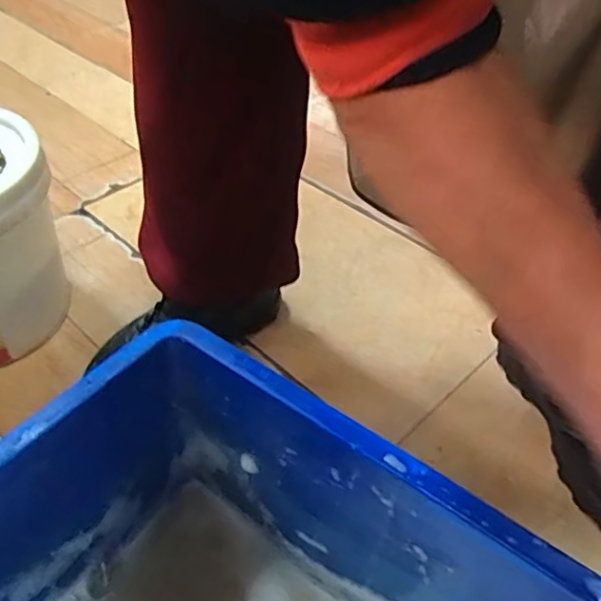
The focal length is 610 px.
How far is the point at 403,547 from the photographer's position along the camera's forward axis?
0.40 metres

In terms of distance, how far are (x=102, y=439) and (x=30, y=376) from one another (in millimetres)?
331

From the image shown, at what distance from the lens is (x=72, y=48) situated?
1357 millimetres

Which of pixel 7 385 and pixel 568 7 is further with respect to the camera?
pixel 7 385

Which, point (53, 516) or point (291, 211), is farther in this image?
point (291, 211)

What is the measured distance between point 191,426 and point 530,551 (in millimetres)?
269

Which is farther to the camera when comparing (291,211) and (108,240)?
(108,240)

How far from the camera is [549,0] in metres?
0.41

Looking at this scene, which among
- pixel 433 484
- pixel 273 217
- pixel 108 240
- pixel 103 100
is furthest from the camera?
pixel 103 100

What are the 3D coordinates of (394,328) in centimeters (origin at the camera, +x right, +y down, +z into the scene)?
(11.8, 3.6, 78.9)

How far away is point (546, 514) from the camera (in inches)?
23.85

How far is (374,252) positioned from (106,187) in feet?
1.50

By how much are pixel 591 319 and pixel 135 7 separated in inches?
15.44

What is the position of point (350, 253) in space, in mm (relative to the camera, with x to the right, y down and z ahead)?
(70, -68, 884)

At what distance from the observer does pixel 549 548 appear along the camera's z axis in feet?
1.10

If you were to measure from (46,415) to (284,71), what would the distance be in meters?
0.34

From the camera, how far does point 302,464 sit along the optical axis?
0.42m

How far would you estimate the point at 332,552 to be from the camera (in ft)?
1.50

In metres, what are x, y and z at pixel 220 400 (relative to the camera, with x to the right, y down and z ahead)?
(-0.060, 0.074, 0.446)

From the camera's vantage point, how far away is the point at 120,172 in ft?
3.38

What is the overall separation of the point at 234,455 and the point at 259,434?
0.06m

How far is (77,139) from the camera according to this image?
1.04 metres

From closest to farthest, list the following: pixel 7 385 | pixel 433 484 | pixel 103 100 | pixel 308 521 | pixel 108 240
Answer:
pixel 433 484
pixel 308 521
pixel 7 385
pixel 108 240
pixel 103 100
